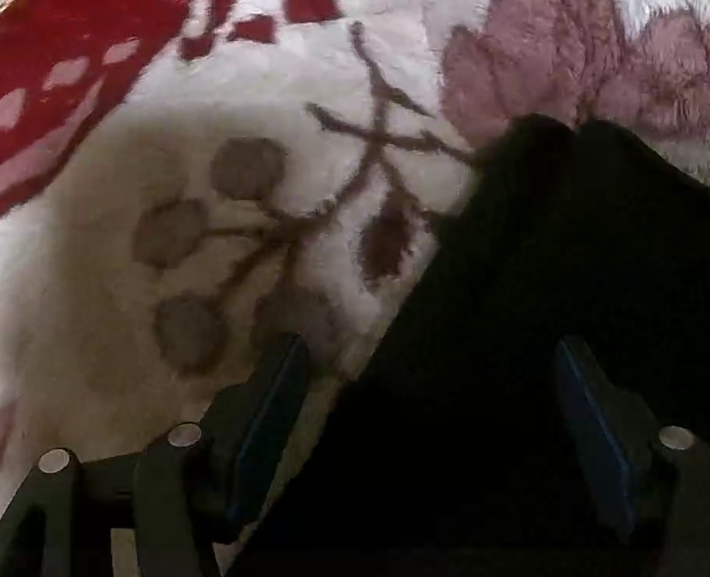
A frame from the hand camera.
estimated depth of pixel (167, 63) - 17 cm
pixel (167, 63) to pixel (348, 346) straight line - 14 cm
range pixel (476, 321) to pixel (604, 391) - 4 cm
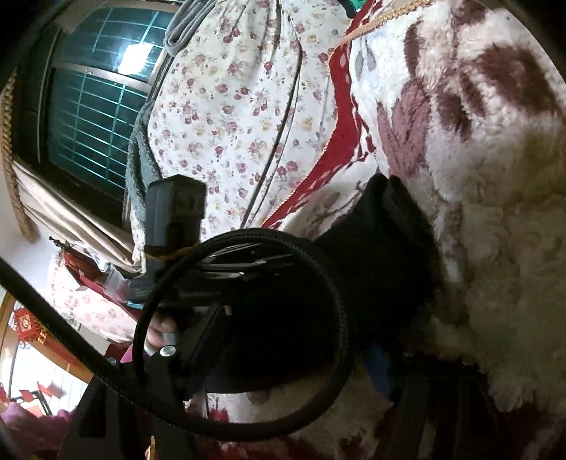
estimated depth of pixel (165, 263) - 16 cm
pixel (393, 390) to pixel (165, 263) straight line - 17 cm
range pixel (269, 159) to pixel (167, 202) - 34 cm
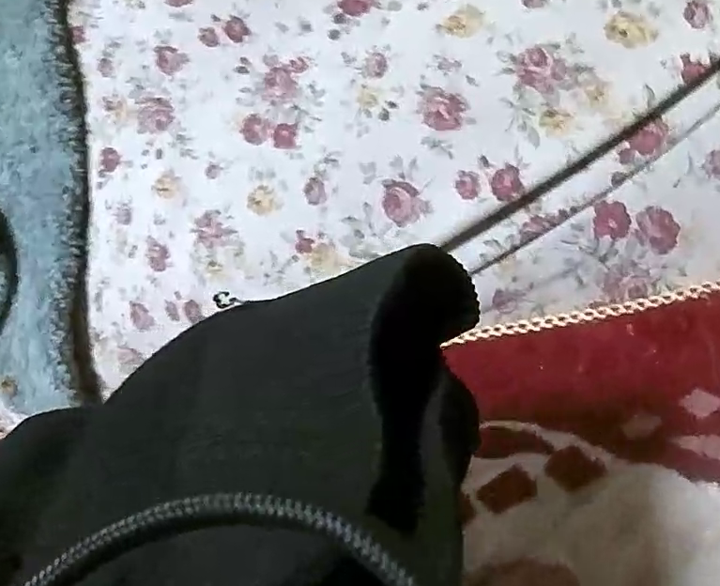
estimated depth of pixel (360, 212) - 36 cm
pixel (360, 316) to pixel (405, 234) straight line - 24 cm
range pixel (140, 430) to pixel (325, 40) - 32 cm
